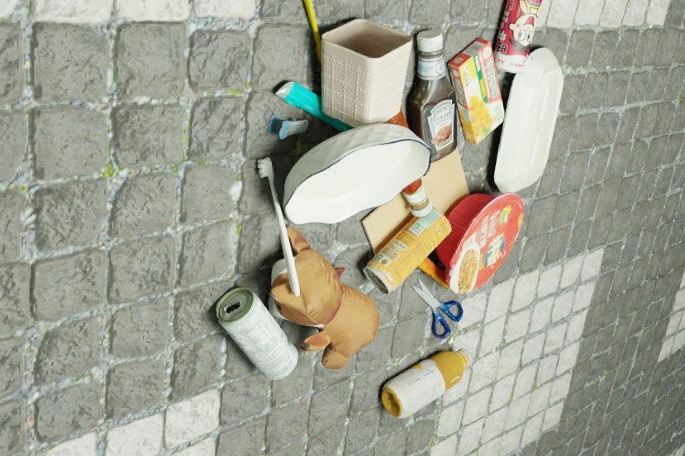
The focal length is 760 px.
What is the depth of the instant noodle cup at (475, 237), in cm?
127.8
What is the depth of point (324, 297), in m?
0.983
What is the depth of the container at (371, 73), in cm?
96.6
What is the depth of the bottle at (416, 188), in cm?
110.7
